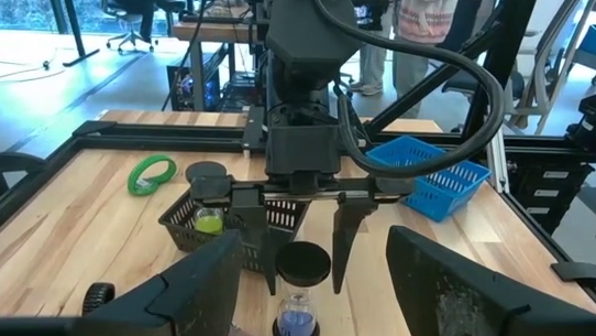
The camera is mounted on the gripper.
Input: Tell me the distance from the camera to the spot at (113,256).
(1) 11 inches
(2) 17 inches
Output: (2) 17 inches
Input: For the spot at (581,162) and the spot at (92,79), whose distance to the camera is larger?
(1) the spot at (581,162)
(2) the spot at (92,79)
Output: (2) the spot at (92,79)
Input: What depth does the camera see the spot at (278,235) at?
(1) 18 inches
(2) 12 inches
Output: (1) 18 inches
